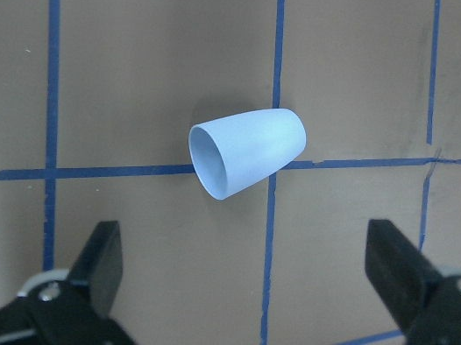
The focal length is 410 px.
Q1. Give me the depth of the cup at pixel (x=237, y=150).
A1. Estimated at 36.9 cm.

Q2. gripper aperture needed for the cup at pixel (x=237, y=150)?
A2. 6.7 cm, roughly.

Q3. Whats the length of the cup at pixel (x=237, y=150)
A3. That's around 12.1 cm.

